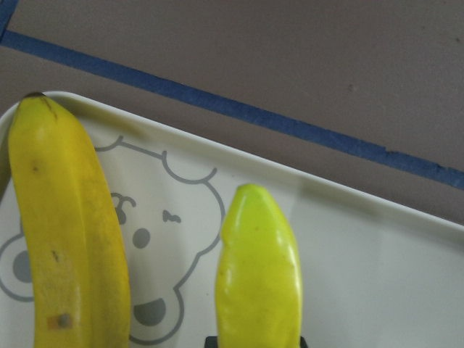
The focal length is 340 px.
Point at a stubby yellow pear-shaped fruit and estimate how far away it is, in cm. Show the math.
Pixel: (258, 277)
Endpoints: (218, 266), (299, 266)
Size in the image = 299 - 218 = 81 px
True size ≈ 3.3 cm
Distance = focal length × true size / size in the image = 340 × 3.3 / 81 = 13.9 cm
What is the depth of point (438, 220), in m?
0.179
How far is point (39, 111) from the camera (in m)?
0.153
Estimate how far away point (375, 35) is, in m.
0.194
